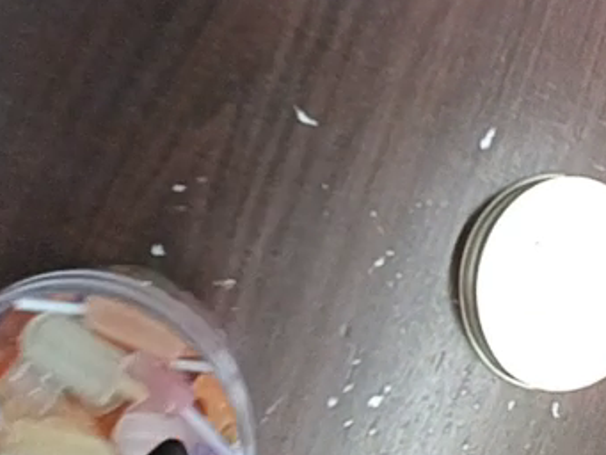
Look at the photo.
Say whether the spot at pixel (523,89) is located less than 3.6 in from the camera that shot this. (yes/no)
No.
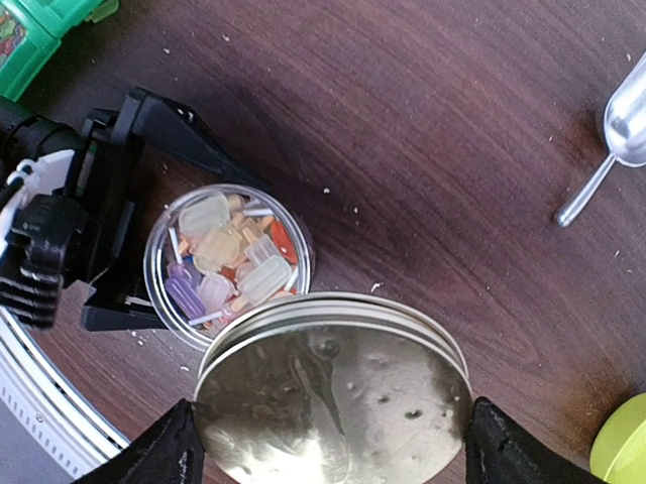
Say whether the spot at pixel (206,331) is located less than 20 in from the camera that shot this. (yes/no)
Yes.
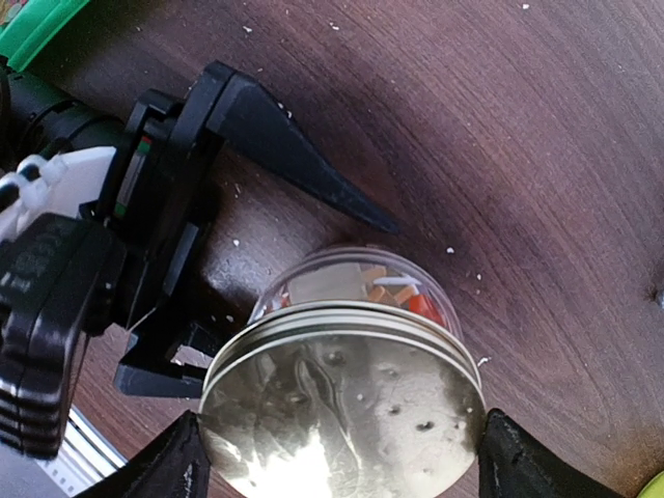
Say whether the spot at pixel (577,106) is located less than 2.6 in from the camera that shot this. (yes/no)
No.
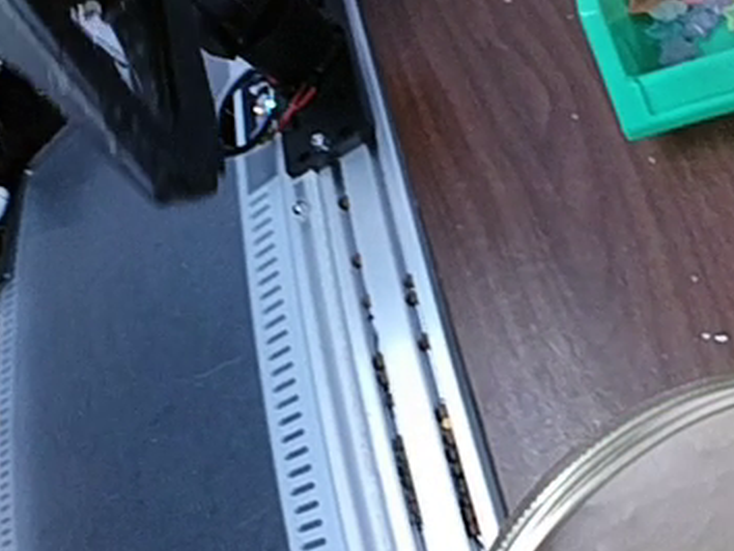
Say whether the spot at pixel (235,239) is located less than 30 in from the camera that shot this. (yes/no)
Yes.
